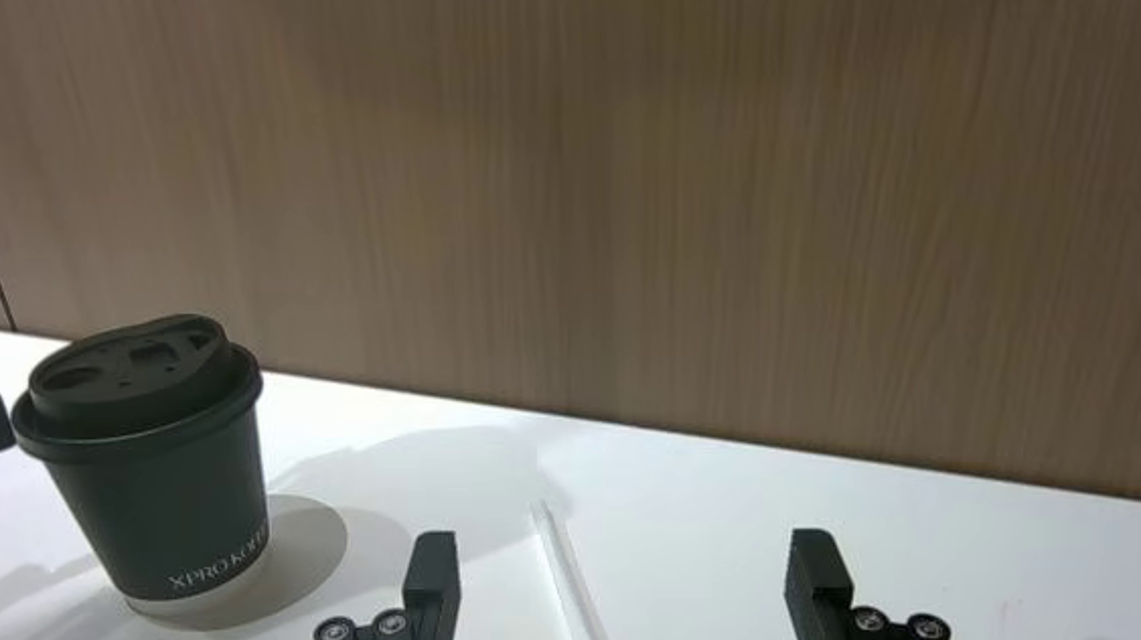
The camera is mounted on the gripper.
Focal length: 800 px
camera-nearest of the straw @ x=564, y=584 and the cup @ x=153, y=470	cup
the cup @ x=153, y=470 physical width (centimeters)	8.4
